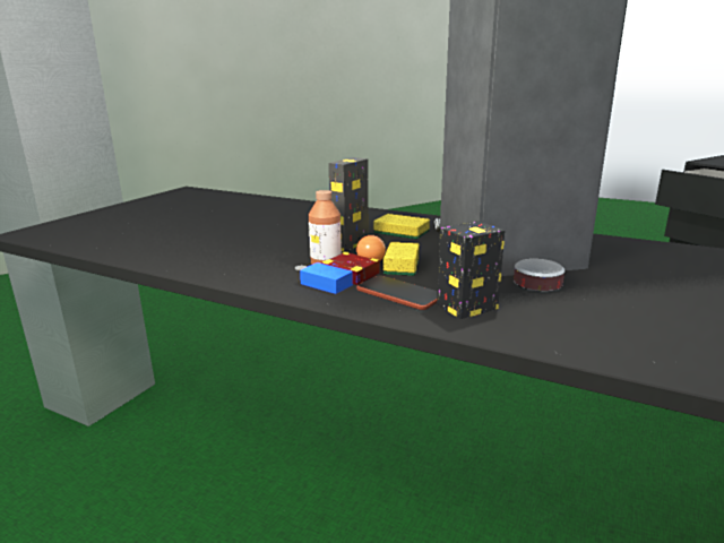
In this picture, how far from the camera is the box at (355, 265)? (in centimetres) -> About 98 centimeters
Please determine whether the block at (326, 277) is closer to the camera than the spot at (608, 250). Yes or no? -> Yes
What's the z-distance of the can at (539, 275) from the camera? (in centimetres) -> About 91 centimeters
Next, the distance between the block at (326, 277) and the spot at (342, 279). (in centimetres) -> About 3 centimeters
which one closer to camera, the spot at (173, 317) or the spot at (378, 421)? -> The spot at (378, 421)
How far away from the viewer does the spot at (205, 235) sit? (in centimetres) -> About 126 centimeters
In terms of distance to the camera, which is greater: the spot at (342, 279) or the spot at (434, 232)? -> The spot at (434, 232)
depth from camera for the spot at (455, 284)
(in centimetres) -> About 82 centimeters
